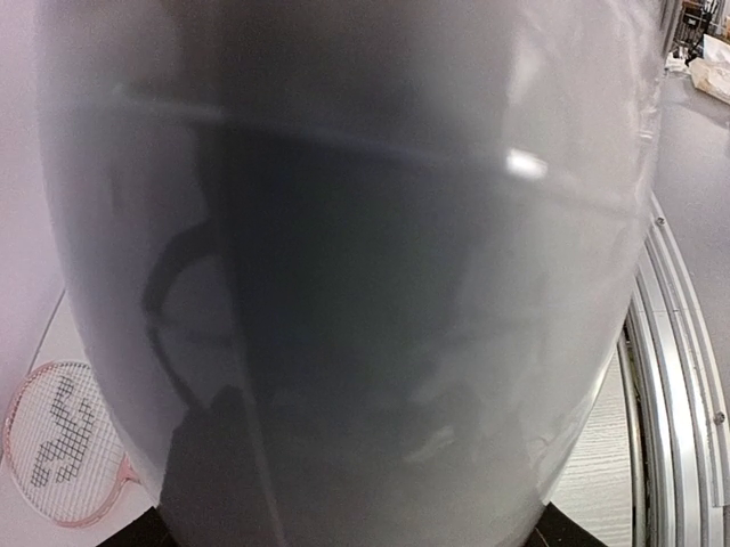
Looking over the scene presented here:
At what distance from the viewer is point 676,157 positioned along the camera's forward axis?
1.424 feet

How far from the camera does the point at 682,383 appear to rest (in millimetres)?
266

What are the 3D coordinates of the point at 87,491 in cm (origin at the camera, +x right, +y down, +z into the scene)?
(-28.0, 23.6, 29.3)

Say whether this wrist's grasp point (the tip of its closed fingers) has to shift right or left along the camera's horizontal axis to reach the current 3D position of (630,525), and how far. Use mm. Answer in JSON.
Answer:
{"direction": "right", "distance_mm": 232}

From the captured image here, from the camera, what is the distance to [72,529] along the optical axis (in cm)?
26.9

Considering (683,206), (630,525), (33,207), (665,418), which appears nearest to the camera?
(630,525)

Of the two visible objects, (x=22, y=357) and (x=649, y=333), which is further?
(x=22, y=357)

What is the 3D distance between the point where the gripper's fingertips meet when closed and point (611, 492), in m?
0.296

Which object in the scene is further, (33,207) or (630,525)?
(33,207)

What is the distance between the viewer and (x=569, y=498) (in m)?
0.247

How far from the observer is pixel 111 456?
1.039 feet

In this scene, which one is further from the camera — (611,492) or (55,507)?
(55,507)

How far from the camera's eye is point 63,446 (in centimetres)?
32.5

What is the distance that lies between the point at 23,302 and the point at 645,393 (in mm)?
758

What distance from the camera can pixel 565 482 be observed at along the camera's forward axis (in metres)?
0.256

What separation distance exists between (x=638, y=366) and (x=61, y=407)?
0.630 meters

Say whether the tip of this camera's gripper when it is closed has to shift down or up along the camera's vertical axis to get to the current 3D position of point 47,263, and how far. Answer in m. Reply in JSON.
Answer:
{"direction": "up", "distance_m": 0.057}

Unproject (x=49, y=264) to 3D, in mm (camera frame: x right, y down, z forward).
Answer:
(-461, -3, 464)

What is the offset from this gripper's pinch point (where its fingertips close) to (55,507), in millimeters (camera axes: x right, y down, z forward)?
(-329, 213, 189)

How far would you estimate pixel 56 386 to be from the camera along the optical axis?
37.3 cm

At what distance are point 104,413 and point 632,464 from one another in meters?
0.527

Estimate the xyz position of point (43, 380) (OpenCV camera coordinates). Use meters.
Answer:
(-0.404, 0.148, 0.380)

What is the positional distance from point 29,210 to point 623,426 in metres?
0.761

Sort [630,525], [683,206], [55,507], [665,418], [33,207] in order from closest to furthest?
[630,525] < [665,418] < [55,507] < [683,206] < [33,207]

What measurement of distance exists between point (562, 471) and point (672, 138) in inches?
21.56

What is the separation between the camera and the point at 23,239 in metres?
0.414

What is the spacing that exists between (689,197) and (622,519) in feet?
1.374
